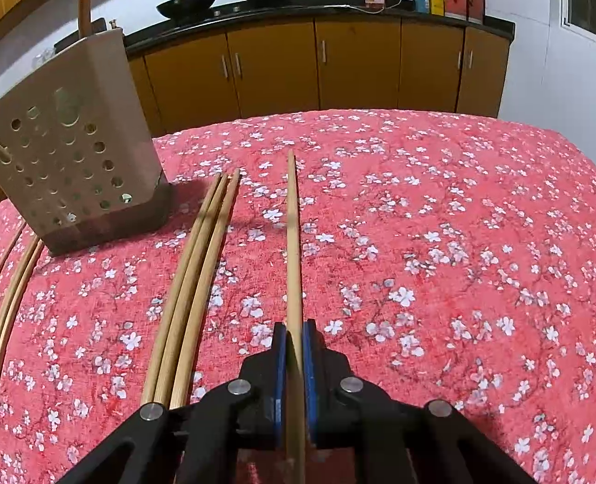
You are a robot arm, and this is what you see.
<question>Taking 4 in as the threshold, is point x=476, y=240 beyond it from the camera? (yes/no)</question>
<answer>yes</answer>
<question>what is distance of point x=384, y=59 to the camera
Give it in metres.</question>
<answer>It's 1.107 m away.</answer>
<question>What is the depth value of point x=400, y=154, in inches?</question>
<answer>9.3 in.</answer>
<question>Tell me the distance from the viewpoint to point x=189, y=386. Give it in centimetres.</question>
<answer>It's roughly 11.1 cm from the lens.</answer>
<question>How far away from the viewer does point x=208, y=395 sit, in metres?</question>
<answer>Roughly 0.071 m from the viewpoint.</answer>
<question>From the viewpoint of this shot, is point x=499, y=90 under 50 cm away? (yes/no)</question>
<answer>no</answer>
